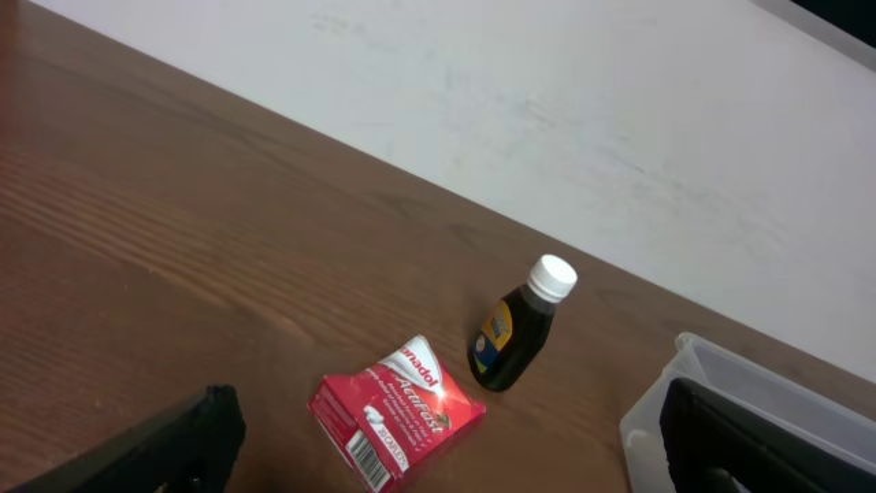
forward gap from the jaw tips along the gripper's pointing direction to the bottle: 19.1 centimeters
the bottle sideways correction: 5.2 centimeters to the right
